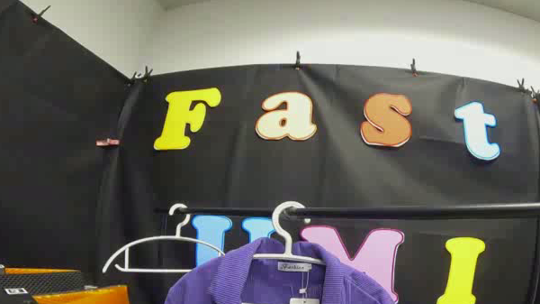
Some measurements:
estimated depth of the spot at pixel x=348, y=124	1.04 m
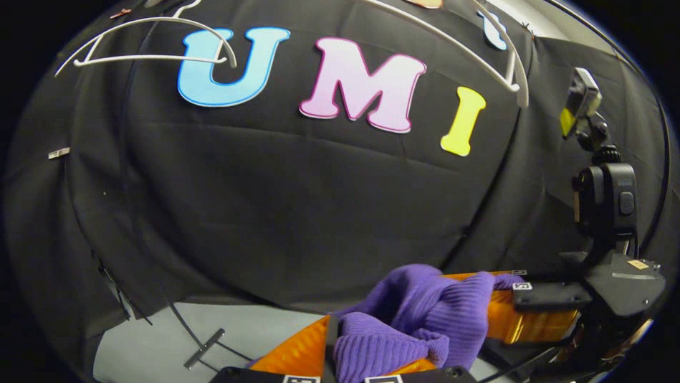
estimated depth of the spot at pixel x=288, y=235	0.74 m
